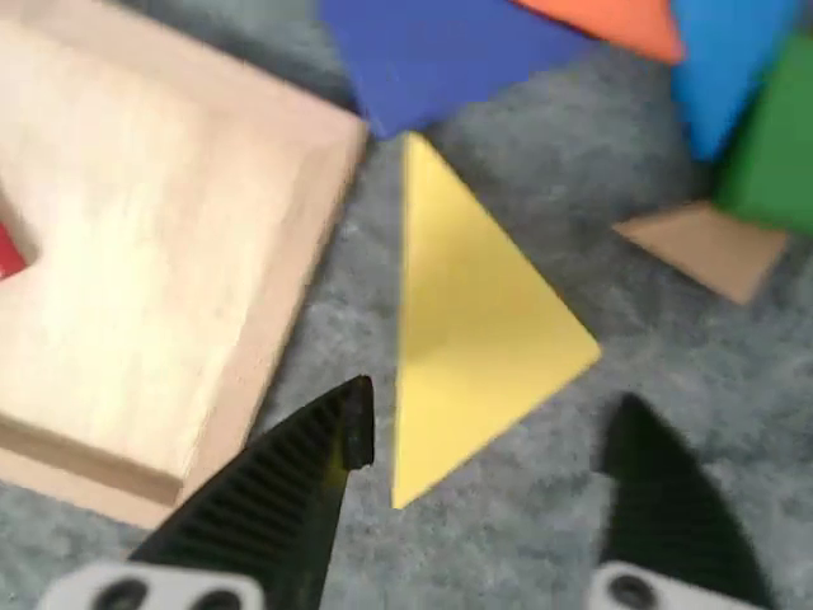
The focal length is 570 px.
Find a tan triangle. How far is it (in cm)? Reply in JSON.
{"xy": [727, 253], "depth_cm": 13.0}
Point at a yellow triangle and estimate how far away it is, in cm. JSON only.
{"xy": [489, 342], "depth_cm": 14.1}
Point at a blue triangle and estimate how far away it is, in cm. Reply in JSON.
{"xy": [732, 37], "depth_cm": 11.5}
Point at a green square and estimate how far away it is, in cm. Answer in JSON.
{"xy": [766, 181], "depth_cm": 11.7}
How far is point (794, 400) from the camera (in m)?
0.153
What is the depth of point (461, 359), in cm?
14.2
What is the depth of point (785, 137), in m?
0.116
